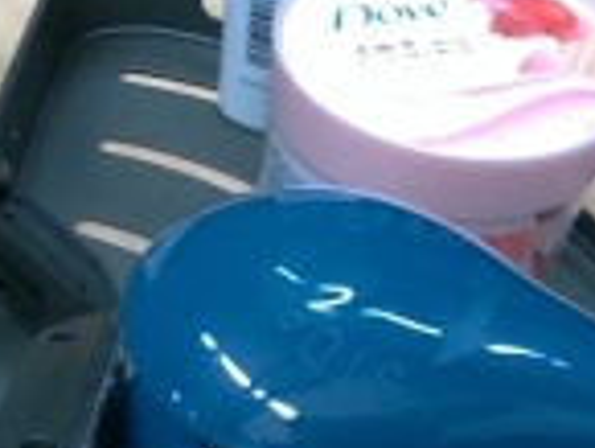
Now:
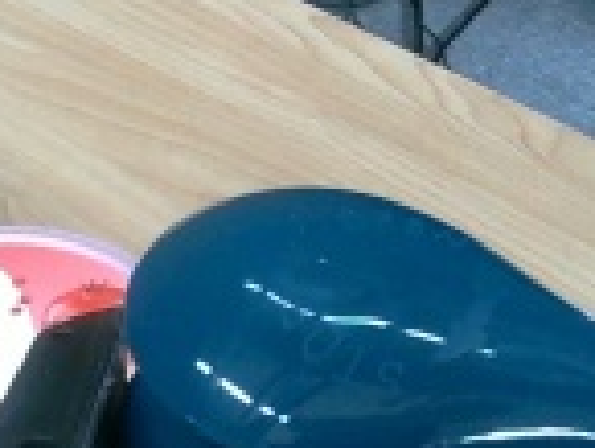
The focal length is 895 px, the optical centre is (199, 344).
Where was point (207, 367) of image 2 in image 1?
moved
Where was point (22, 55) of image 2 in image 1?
out of view
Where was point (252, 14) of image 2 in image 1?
out of view
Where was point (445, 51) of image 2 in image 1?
out of view
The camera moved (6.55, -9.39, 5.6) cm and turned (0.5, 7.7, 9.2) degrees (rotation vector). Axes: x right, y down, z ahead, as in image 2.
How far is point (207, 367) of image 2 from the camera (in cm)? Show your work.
In image 1: it moved, so can't triangulate
Depth by eye ≈ 7.9 cm
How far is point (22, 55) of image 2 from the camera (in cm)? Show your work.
In image 1: out of view, so can't triangulate
Depth by eye ≈ 38.3 cm
